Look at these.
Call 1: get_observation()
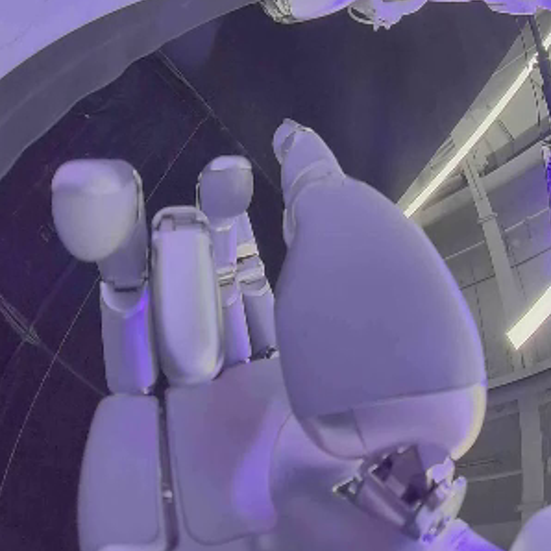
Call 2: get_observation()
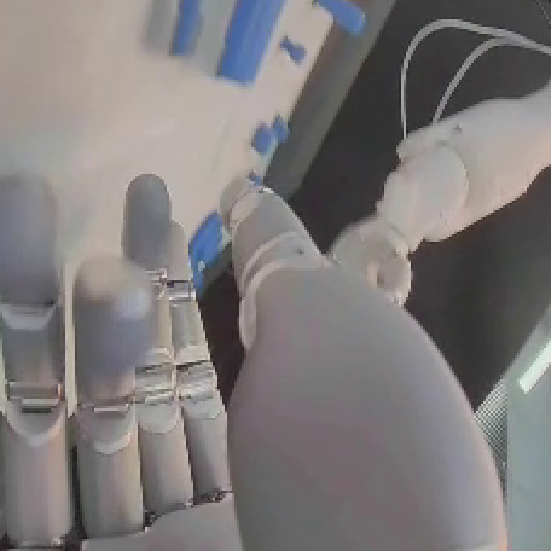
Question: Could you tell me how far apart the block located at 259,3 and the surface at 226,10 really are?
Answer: approx. 0.017m

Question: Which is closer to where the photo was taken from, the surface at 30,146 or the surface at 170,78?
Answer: the surface at 30,146

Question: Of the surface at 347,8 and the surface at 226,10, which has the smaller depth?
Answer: the surface at 226,10

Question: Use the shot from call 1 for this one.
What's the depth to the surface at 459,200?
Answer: approx. 2.360m

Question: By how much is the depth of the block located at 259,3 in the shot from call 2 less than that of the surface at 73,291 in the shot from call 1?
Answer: 0.477m

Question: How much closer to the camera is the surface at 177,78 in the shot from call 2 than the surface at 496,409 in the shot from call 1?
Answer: 1.267m

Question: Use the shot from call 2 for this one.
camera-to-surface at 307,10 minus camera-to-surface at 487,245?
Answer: approx. -0.603m

